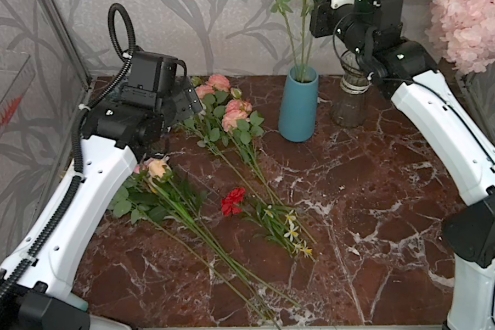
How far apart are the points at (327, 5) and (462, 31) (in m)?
0.281
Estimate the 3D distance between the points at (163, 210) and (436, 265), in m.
0.615
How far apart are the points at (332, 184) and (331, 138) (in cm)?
14.0
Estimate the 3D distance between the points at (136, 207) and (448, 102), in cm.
69.7
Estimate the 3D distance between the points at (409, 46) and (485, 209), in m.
0.243
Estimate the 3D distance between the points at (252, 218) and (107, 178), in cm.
49.5
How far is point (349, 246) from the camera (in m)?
0.900
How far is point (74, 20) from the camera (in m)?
1.108
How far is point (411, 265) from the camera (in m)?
0.876
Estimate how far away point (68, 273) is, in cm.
43.4
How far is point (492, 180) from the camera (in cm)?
49.6
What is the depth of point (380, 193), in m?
0.989
